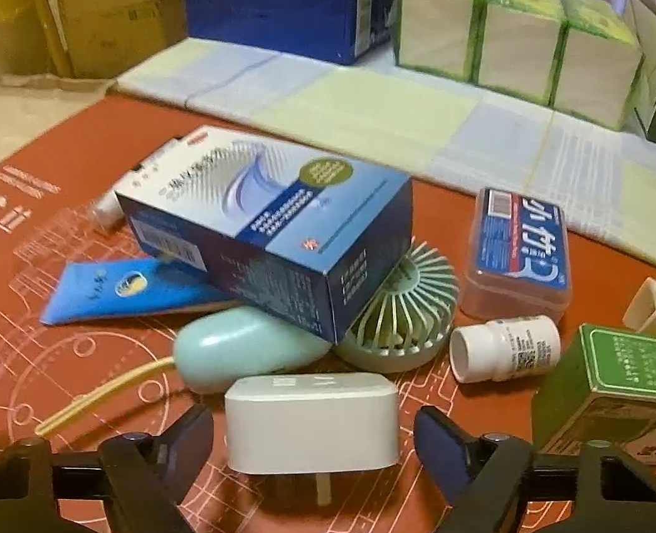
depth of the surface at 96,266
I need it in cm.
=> approximately 24.4 centimeters
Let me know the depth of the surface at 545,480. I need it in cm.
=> approximately 8.1 centimeters
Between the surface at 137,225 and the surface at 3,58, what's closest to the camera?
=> the surface at 137,225
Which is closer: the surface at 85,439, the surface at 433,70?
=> the surface at 85,439
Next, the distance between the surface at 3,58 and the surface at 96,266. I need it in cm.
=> approximately 156.4 centimeters
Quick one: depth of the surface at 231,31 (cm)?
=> approximately 49.4 centimeters
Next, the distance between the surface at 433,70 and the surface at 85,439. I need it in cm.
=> approximately 44.3 centimeters
